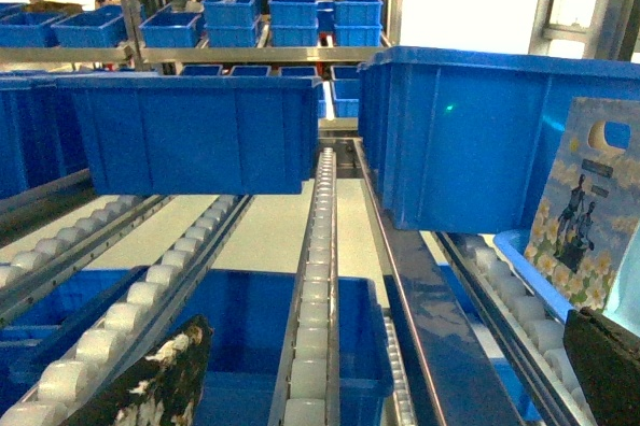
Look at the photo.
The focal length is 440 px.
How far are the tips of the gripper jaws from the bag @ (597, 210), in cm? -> around 25.4 centimetres
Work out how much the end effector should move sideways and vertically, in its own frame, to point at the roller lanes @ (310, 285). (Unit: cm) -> left by 4.7 centimetres, then down by 17.3 centimetres
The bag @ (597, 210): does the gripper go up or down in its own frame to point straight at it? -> down
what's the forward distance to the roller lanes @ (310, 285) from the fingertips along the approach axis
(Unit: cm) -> around 23.6 centimetres
